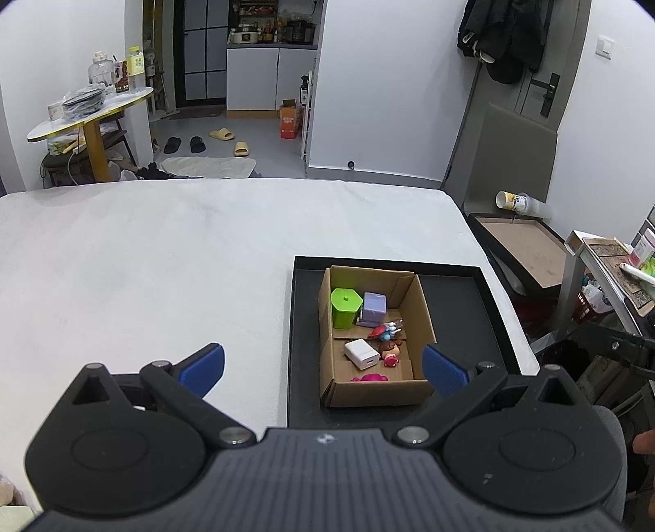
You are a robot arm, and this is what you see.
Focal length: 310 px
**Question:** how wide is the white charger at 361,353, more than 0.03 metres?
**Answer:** yes

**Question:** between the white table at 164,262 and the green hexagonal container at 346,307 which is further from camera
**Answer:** Looks like the white table.

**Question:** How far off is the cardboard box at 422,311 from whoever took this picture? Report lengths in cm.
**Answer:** I'd say 42.4 centimetres.

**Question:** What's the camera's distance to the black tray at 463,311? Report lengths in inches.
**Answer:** 21.0 inches or so.

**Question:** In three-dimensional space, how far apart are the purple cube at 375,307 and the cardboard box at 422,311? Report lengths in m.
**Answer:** About 0.073 metres, straight-line.

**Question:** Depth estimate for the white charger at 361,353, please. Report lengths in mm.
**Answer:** The camera is 420 millimetres from the white charger at 361,353.

